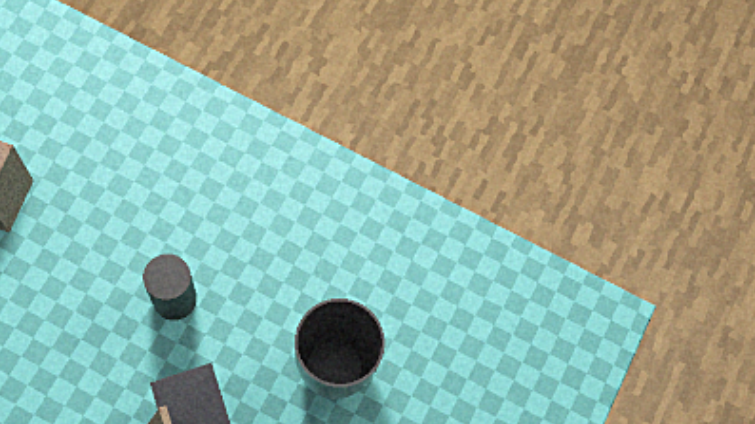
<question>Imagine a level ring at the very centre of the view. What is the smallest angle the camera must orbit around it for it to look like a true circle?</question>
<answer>20 deg</answer>
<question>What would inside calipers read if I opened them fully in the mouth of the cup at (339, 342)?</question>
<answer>2.9 inches</answer>
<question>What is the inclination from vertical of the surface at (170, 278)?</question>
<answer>90 deg</answer>
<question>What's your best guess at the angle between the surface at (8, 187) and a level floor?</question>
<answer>90 deg</answer>
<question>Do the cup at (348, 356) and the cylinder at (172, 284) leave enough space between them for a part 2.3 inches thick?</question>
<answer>yes</answer>
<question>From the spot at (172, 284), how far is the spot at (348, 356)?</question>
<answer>7.6 inches</answer>
